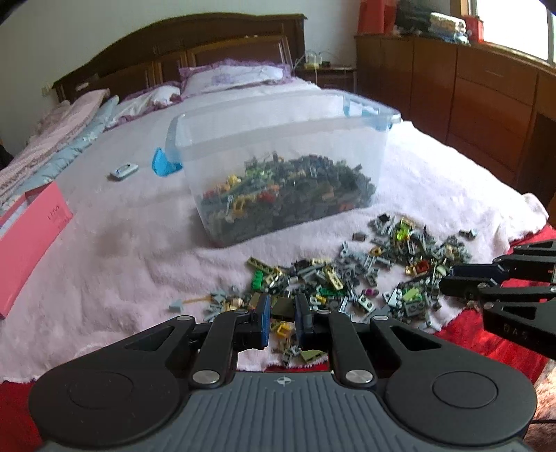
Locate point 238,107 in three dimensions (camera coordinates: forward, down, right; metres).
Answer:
(0.371, -0.207, -0.073)

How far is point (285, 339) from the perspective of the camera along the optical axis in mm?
223

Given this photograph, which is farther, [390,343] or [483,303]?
[483,303]

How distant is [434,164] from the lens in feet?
1.484

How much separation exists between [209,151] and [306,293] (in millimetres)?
167

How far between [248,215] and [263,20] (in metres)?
2.035

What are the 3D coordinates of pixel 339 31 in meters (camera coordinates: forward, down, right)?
(1.666, -1.772, 0.473)

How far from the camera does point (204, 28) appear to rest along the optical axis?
141.0 centimetres

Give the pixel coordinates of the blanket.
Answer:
(122, 250)

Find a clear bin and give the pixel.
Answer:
(278, 167)

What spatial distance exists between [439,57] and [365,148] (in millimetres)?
1443

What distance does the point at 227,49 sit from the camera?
4.991 ft

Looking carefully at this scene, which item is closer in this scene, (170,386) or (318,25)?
(170,386)

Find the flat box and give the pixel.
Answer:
(28,236)

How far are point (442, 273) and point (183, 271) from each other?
300 mm

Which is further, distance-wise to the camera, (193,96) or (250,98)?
(193,96)

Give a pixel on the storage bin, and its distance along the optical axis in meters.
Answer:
(278,139), 0.252 meters

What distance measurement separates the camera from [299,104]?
1.302 ft

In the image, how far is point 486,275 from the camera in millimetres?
174

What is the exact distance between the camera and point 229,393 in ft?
0.176

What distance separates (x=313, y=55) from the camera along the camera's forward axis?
164.3cm
